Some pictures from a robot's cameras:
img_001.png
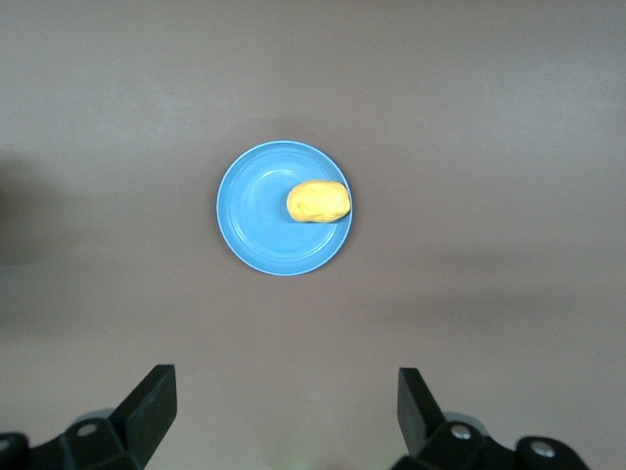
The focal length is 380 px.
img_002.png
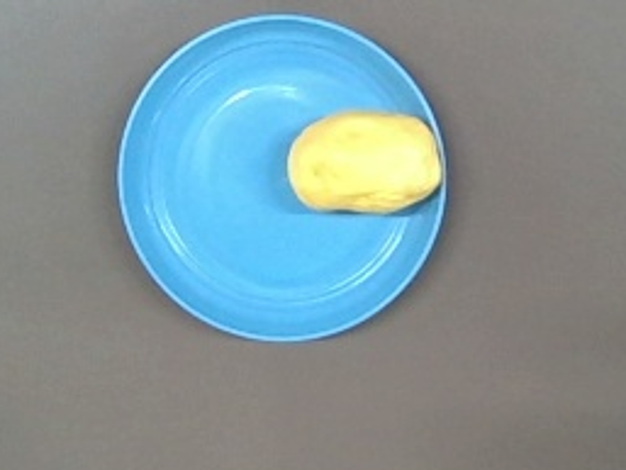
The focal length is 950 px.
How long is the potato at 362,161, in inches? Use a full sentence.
The maximum extent of the potato at 362,161 is roughly 3.6 inches.
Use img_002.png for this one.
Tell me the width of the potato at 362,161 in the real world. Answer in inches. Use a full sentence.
Measured across, the potato at 362,161 comes to 2.3 inches.
